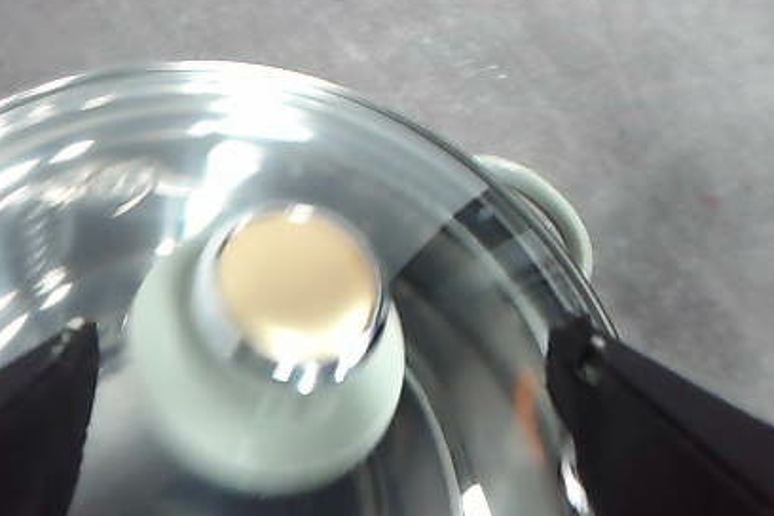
- What distance is the lid at (84, 287) from the camera at (centimetres)?
- About 31.6 cm
- lateral offset of the lid at (84, 287) from the gripper fingers (centimetres)?
- Left: 8.9 cm
